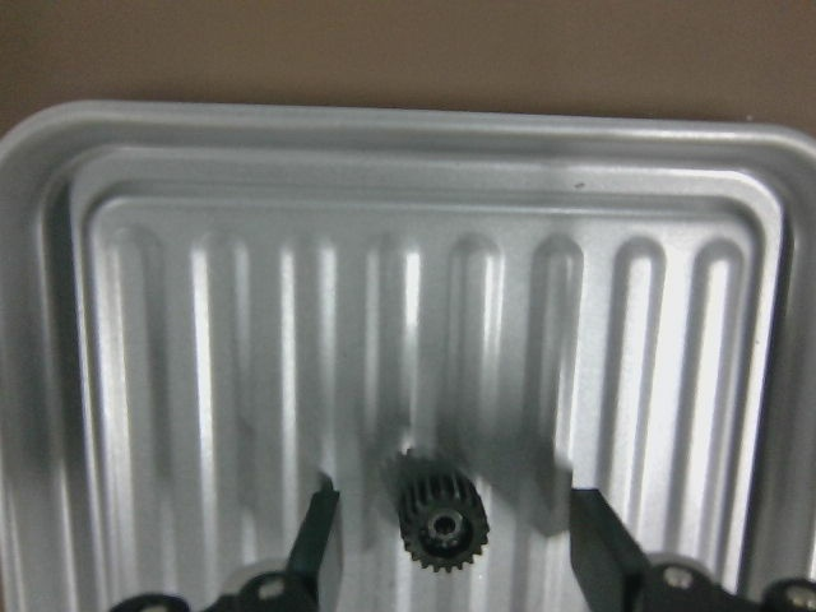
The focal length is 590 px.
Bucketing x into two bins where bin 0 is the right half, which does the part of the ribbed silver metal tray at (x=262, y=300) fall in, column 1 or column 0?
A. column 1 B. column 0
A

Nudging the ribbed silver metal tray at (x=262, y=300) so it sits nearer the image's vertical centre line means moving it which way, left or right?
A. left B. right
B

